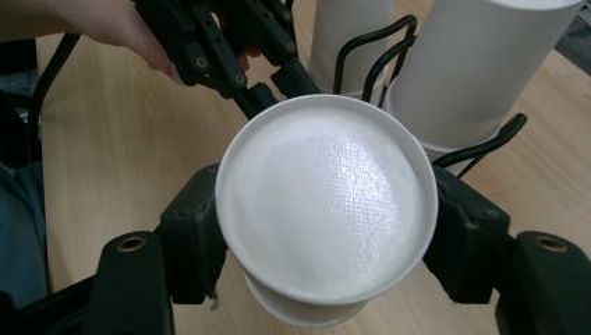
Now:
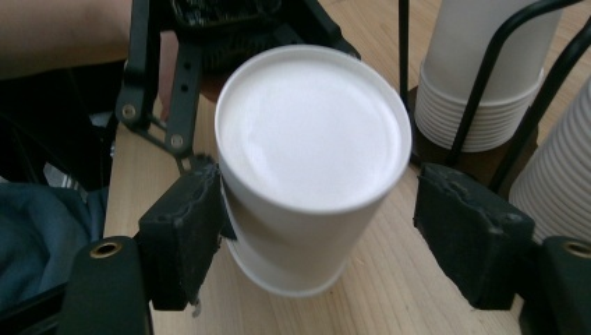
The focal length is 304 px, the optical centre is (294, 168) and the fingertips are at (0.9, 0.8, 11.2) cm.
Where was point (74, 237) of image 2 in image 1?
[17, 211]
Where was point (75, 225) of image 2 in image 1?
[14, 200]
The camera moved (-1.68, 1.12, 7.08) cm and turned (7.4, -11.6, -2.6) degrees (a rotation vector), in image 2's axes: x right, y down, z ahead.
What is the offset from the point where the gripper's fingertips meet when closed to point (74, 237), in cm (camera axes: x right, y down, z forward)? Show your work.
In image 1: (17, 211)
Lens distortion: small
Corrected for the turn = (17, 211) rotated by (-7.4, 11.6, 2.6) degrees = (107, 233)
Shift in x = 107 - 74 = 33 px
Pixels from centre = 107 - 294 = -187 px
Depth = (focal length * move right - pixels from centre * move ahead) / shift = (304 * (-1.68) - (-187) * 7.08) / 33 = (-510.72 - (-1323.96)) / 33 = 813.24 / 33 = 24.6 cm
Right of the camera ≈ -18.0 cm
Down from the camera ≈ 5.7 cm
Offset = (right, down, depth) - fingertips = (-18.0, 5.7, 24.6) - (0.9, 0.8, 11.2) = (-18.9, 4.9, 13.4) cm
Is that point where the fingertips would close? no
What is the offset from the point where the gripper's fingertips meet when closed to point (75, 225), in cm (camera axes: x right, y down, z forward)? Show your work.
In image 1: (14, 200)
Lens distortion: small
Corrected for the turn = (14, 200) rotated by (-7.4, 11.6, 2.6) degrees = (106, 223)
Shift in x = 106 - 75 = 31 px
Pixels from centre = 106 - 294 = -188 px
Depth = (focal length * move right - pixels from centre * move ahead) / shift = (304 * (-1.68) - (-188) * 7.08) / 31 = (-510.72 - (-1331.04)) / 31 = 820.32 / 31 = 26.5 cm
Right of the camera ≈ -19.3 cm
Down from the camera ≈ 5.0 cm
Offset = (right, down, depth) - fingertips = (-19.3, 5.0, 26.5) - (0.9, 0.8, 11.2) = (-20.2, 4.2, 15.3) cm
Is that point where the fingertips would close? no
